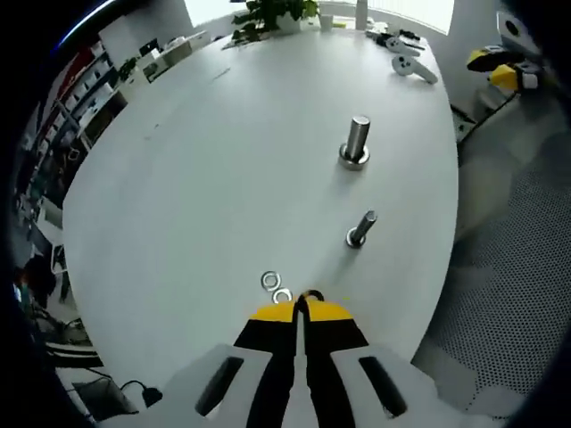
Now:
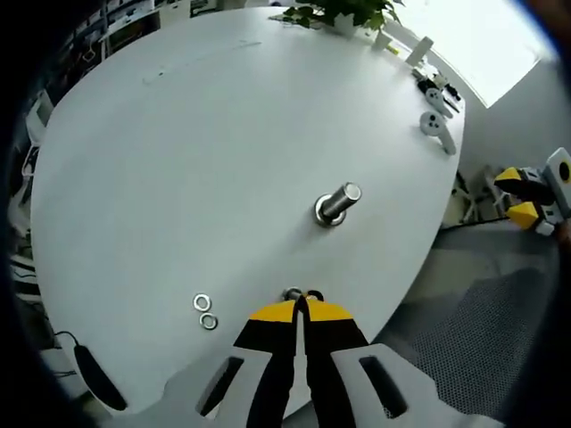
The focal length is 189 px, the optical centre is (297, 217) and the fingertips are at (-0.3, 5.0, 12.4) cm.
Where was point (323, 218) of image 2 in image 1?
[350, 160]
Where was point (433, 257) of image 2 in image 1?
[464, 176]
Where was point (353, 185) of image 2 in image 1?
[360, 116]
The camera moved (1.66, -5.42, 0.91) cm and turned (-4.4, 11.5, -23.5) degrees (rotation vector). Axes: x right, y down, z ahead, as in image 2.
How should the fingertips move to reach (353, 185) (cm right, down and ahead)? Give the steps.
In image 1: (360, 116)
Lens distortion: too large to triangulate
Estimated depth ≈ 15.8 cm
Right of the camera ≈ 4.9 cm
Down from the camera ≈ -2.8 cm
From the fingertips = (right, down, depth) − fingertips = (4.9, -2.8, 15.8) − (-0.3, 5.0, 12.4) = (5.2, -7.8, 3.4) cm
If I closed now, would that point be between the fingertips? no
